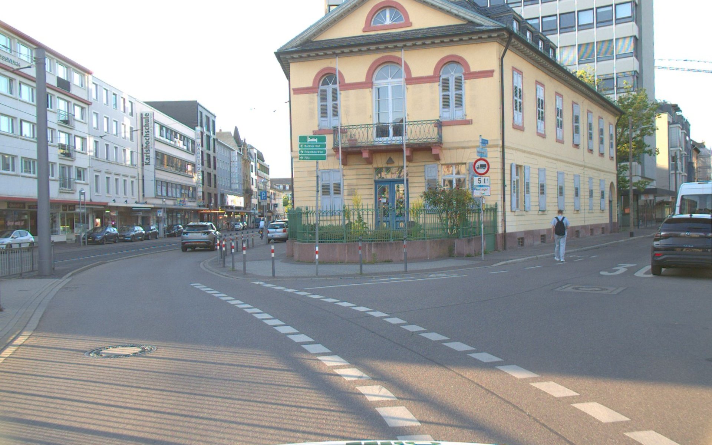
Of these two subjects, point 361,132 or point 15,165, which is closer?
point 361,132

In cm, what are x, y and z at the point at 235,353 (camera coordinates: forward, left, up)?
(690, 146, -148)

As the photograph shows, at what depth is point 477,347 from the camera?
705 centimetres

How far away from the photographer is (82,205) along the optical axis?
4895 cm

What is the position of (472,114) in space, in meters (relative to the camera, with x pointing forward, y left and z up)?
(25.70, -4.76, 4.26)

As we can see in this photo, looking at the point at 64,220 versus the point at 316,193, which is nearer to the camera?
the point at 316,193

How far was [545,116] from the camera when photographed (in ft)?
102

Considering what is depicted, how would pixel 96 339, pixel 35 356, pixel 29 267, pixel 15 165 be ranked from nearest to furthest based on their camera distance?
1. pixel 35 356
2. pixel 96 339
3. pixel 29 267
4. pixel 15 165

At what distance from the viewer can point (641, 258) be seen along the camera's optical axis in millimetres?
19798

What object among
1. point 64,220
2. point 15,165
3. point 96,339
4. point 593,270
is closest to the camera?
point 96,339

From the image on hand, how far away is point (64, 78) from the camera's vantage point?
2165 inches

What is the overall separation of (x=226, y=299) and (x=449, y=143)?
1642 centimetres

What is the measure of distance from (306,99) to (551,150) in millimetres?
13355

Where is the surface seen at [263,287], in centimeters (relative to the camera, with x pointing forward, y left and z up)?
(1351, 221, -148)

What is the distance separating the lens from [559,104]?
33292 mm

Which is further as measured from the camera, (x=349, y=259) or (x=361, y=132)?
(x=361, y=132)

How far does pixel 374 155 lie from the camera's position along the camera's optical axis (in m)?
26.9

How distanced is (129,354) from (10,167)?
1819 inches

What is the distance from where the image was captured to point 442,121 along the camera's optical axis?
26.0 m

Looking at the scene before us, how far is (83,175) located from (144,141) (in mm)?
16292

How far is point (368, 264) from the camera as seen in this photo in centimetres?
1874

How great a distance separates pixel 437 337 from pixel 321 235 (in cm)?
1323

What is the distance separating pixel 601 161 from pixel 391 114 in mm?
21565
